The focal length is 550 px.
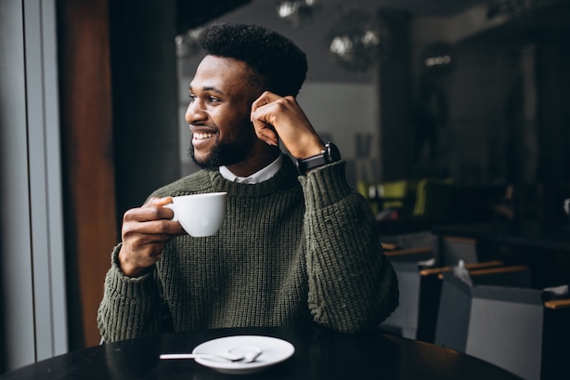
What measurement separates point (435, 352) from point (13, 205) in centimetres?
145

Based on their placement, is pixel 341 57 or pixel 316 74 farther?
pixel 316 74

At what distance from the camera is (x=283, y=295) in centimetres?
119

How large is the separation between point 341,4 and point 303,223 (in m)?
6.92

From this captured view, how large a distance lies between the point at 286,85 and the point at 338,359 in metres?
0.77

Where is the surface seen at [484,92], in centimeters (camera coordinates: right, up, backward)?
(322, 158, -894)

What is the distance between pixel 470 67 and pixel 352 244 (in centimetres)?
852

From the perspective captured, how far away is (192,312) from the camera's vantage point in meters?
1.20

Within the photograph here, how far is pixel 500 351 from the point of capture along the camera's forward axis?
1.63 metres

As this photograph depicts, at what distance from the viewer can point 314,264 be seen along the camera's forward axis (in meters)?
1.10

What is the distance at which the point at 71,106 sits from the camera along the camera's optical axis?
1.89m

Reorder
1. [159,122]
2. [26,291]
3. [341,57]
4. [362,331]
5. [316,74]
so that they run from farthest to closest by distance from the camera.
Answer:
1. [316,74]
2. [341,57]
3. [159,122]
4. [26,291]
5. [362,331]

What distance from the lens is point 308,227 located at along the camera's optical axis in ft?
3.61

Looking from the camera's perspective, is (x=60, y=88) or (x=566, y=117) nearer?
(x=60, y=88)

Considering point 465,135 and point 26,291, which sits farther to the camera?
point 465,135

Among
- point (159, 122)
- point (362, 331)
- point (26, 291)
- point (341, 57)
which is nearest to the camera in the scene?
point (362, 331)

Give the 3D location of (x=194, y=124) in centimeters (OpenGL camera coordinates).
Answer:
(-21, 15, -127)

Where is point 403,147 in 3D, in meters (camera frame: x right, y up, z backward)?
(1.81, 0.65, -8.46)

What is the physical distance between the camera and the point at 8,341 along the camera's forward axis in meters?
1.76

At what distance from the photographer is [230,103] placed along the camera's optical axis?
1278mm

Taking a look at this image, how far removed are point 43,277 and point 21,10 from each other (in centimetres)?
86

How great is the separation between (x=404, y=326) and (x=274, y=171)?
39.7 inches

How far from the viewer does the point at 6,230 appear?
1.77 meters
